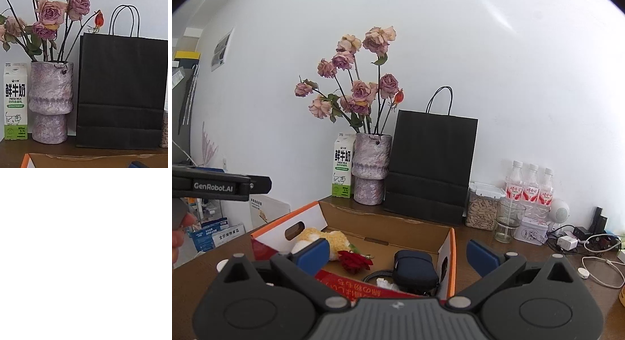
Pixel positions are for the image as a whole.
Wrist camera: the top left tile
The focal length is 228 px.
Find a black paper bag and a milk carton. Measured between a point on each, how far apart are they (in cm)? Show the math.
Black paper bag: pixel (121, 95), depth ≈ 62.2 cm
Milk carton: pixel (15, 104), depth ≈ 66.8 cm
Offset in the image plane ≈ 30.7 cm
Depth offset = 66.8 - 62.2 = 4.6 cm
Total distance = sqrt(offset in the image plane^2 + depth offset^2) = sqrt(30.7^2 + 4.6^2) = 31.0 cm
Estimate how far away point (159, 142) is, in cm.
65.2
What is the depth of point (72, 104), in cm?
67.5
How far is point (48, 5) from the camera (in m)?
0.487
